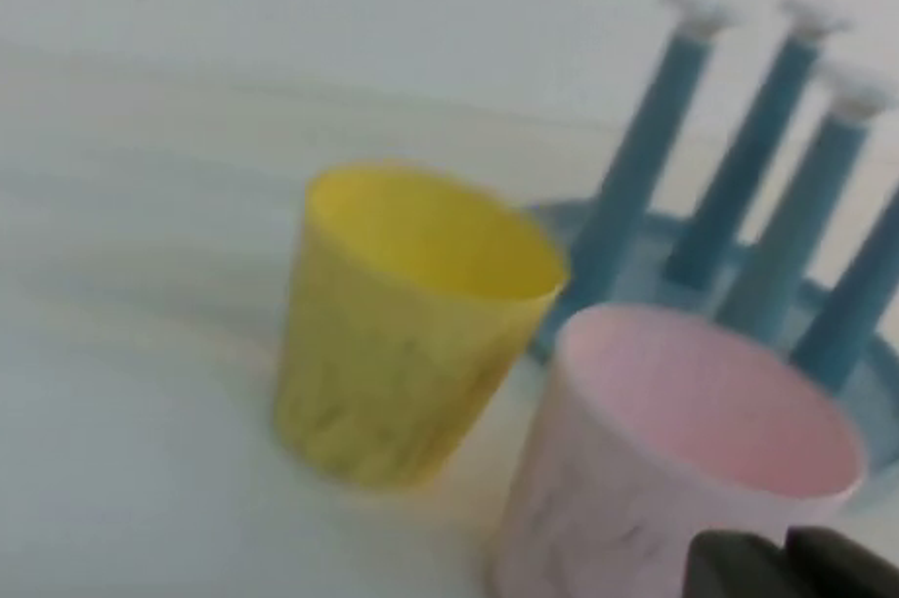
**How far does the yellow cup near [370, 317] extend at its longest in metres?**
I make the yellow cup near [370, 317] about 0.098 metres.

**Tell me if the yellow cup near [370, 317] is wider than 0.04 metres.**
yes

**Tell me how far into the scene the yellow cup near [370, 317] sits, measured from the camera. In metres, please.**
Depth: 0.318 metres.

